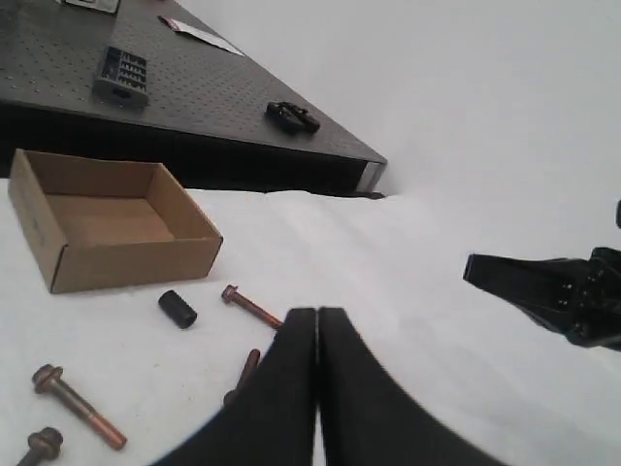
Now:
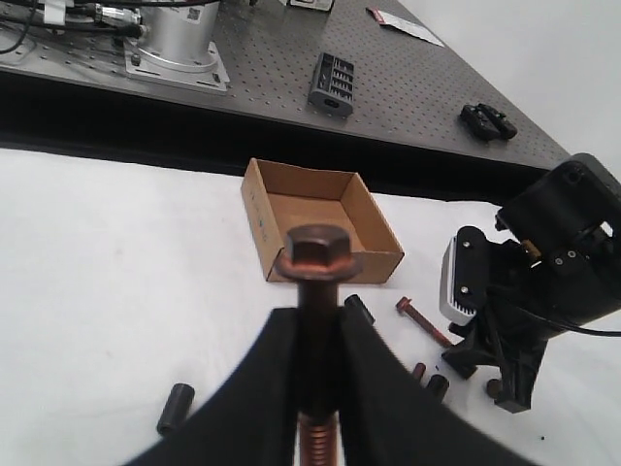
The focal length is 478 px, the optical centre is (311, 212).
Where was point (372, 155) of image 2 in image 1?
[178, 150]
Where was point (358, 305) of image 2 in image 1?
[175, 302]
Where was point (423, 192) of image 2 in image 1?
[239, 187]
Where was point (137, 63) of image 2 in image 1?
out of view
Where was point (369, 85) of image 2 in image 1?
[166, 82]
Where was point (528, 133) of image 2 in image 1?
[330, 129]
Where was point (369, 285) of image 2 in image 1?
[188, 281]
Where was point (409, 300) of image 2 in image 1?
[236, 287]
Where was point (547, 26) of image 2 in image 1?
[332, 31]
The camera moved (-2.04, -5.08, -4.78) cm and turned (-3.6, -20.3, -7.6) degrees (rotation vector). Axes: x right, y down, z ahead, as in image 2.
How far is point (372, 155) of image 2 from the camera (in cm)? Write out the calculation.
Match in image 1: (178, 150)
Lens distortion: small
Corrected for the turn = (178, 150) rotated by (3.6, 20.3, 7.6) degrees = (361, 116)
Disparity in y = 116 - 155 = -39 px
Pixels from centre = 116 - 212 = -96 px
Depth = (focal length * move down - pixels from centre * move ahead) / disparity = (478 * (-5.08) - (-96) * (-4.78)) / (-39) = (-2428.24 - 458.88) / (-39) = -2887.12 / (-39) = 74.0 cm
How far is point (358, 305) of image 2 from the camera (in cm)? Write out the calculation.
Match in image 1: (175, 302)
Lens distortion: small
Corrected for the turn = (175, 302) rotated by (3.6, 20.3, 7.6) degrees = (340, 261)
Disparity in y = 261 - 305 = -44 px
Pixels from centre = 261 - 212 = 49 px
Depth = (focal length * move down - pixels from centre * move ahead) / disparity = (478 * (-5.08) - 49 * (-4.78)) / (-44) = (-2428.24 - (-234.22)) / (-44) = -2194.02 / (-44) = 49.9 cm
